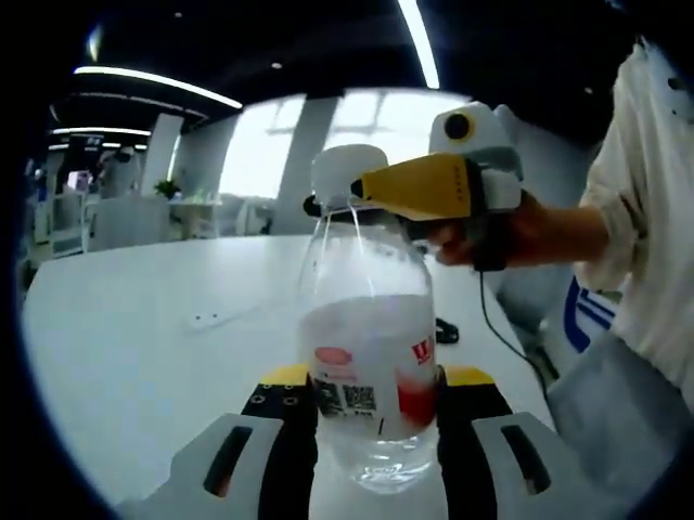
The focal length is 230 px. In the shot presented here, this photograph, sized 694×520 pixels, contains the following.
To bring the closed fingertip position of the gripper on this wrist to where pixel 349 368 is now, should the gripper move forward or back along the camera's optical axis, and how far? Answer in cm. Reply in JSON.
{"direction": "back", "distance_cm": 4.8}

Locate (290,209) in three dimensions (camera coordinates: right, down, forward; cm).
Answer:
(-109.8, -80.4, 300.4)

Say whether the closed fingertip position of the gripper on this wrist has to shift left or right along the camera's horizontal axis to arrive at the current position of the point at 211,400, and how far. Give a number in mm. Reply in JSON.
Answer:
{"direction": "left", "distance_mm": 173}

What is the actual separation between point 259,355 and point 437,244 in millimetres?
280

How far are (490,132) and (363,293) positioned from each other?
0.502ft

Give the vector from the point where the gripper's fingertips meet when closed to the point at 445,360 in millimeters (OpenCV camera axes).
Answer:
(144, 123, 265)

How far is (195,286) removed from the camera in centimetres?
41.1

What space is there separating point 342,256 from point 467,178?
6.0 cm

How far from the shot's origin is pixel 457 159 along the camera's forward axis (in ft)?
0.262

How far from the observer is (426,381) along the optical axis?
82mm

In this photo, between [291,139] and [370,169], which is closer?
[370,169]

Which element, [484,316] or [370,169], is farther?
[484,316]

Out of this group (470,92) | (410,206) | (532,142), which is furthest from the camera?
(470,92)

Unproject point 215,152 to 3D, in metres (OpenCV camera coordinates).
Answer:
(-3.140, -2.352, 3.487)

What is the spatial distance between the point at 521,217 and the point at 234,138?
4.756 metres

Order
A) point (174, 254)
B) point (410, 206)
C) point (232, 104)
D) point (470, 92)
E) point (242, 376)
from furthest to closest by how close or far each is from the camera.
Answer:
1. point (232, 104)
2. point (470, 92)
3. point (174, 254)
4. point (242, 376)
5. point (410, 206)

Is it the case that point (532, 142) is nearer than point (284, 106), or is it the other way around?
point (532, 142)

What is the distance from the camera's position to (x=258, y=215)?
2.677m

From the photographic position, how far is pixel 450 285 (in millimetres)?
991

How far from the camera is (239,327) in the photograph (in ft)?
1.096

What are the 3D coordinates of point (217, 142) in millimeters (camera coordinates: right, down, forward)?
(-3123, -2573, 3457)

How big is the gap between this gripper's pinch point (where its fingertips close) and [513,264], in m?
0.156

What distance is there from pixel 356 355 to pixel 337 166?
6.6cm

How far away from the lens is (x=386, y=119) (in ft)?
8.002

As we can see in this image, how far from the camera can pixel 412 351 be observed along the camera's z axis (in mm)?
77

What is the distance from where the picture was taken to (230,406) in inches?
7.26

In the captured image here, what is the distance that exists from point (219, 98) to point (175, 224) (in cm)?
239.6
